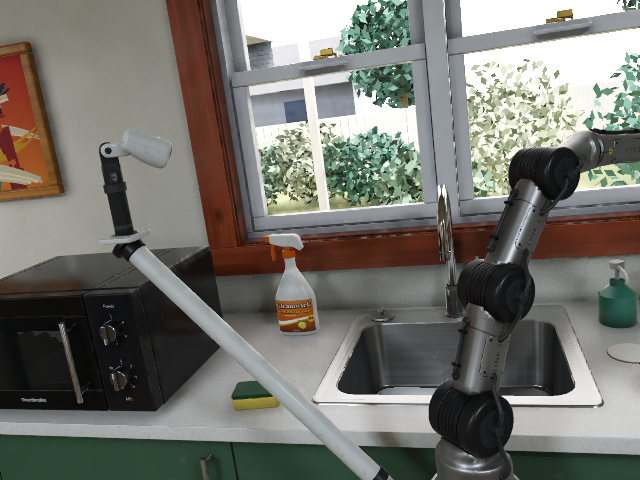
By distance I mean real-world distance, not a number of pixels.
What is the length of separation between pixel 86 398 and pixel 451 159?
1.045 m

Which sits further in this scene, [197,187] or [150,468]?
[197,187]

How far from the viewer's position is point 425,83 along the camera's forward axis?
1.508 m

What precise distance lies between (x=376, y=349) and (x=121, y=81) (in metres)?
1.040

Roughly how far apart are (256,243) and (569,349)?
87.0cm

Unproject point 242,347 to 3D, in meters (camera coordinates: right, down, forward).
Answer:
(-0.117, 0.162, 0.871)

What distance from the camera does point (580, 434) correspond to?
937mm

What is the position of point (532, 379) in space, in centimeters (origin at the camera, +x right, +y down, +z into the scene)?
(52.6, 34.5, 143.2)

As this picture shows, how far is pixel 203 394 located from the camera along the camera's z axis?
125.1 cm

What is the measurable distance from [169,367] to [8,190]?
3.227 feet

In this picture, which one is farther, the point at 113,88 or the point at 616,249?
the point at 113,88

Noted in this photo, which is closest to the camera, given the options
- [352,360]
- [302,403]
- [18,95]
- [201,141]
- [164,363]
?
[302,403]

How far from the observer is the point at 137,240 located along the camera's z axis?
895 millimetres

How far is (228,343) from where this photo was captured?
0.870 metres

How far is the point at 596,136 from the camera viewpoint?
2.829 feet

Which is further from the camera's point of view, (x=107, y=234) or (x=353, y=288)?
(x=107, y=234)

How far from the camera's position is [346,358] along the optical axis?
1329 millimetres

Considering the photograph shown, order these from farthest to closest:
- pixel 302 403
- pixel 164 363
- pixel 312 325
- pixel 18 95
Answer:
pixel 18 95 → pixel 312 325 → pixel 164 363 → pixel 302 403

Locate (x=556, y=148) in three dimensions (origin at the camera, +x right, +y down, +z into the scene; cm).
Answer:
(33.0, -12.8, 80.8)

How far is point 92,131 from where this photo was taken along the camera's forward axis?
1719mm

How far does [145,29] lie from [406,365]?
1157 mm

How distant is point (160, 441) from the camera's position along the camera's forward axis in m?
1.201

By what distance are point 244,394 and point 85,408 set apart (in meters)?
0.346
